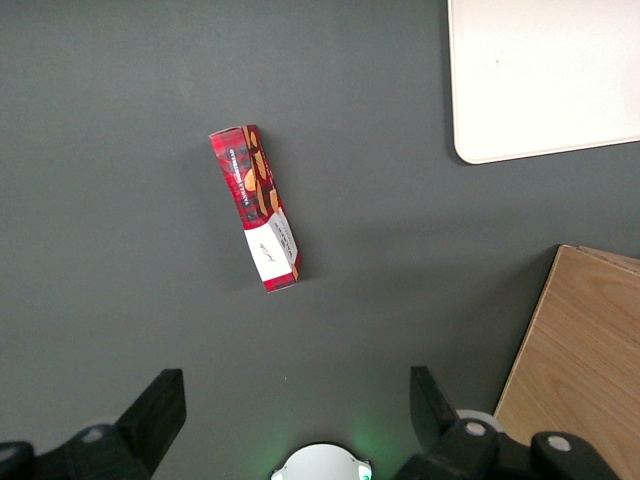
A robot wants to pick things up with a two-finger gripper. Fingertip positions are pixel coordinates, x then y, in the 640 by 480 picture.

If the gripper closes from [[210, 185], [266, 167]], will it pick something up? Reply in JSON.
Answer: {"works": false, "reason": "off_balance"}

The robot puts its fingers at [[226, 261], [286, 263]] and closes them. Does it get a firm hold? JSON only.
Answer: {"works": false, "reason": "finger_hits_object"}

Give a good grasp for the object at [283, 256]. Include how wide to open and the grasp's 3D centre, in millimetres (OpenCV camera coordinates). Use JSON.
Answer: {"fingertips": [[223, 208], [286, 209]], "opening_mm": 83, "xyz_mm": [-88, -47, 506]}

